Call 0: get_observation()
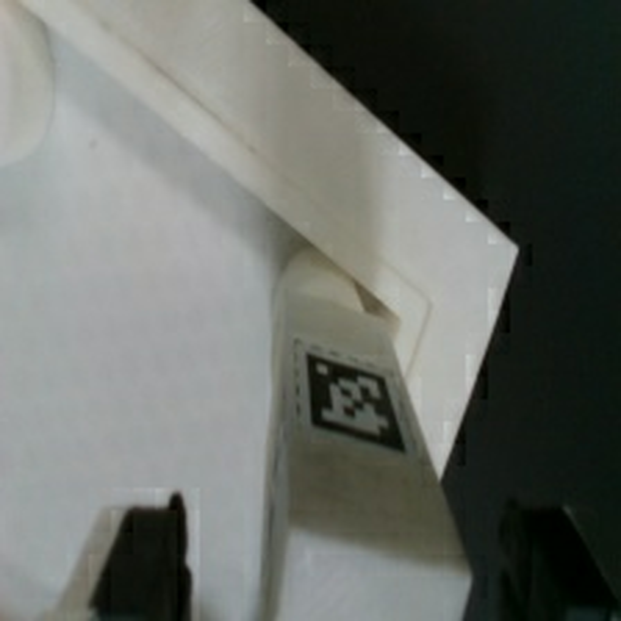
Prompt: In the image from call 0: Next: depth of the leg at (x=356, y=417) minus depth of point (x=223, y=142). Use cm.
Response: -3

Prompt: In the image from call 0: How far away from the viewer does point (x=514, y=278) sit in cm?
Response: 16

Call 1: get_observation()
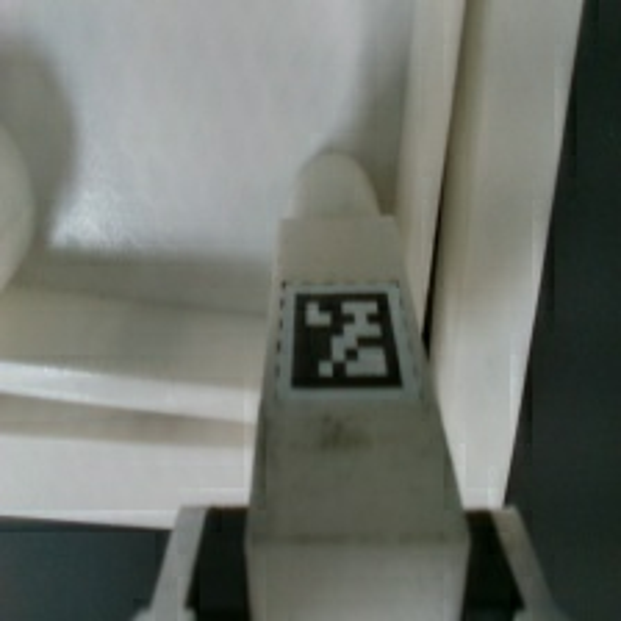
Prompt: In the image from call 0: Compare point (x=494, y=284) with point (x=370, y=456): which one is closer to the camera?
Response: point (x=370, y=456)

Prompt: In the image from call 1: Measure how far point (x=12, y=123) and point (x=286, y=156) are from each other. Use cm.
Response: 9

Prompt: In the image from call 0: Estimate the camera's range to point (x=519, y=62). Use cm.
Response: 15

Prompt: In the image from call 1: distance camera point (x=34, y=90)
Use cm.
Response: 13

